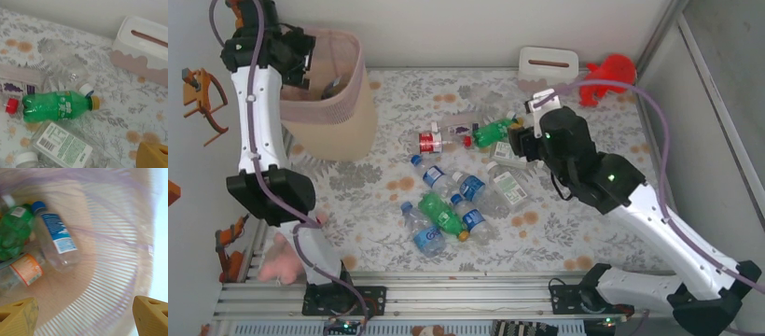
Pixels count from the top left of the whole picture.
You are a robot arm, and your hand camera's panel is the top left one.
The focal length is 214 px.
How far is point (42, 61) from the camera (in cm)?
55.9
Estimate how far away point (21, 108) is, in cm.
47.0
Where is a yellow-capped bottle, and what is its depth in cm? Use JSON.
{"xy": [57, 105], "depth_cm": 41.8}
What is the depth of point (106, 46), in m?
0.617
